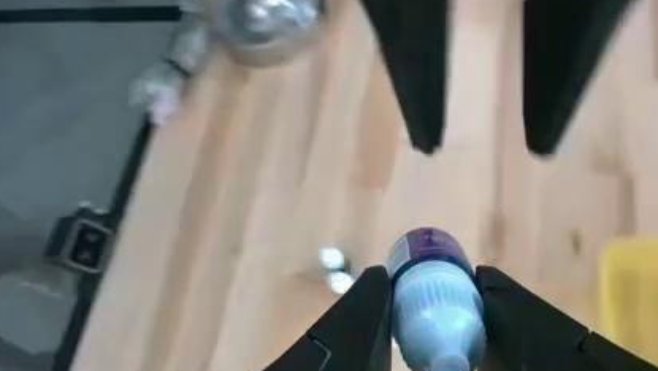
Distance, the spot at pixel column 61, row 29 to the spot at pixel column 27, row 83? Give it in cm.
24.2
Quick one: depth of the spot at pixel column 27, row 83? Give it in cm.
196.8
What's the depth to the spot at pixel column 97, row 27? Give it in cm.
199.9
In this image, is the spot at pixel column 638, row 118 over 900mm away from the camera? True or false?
False
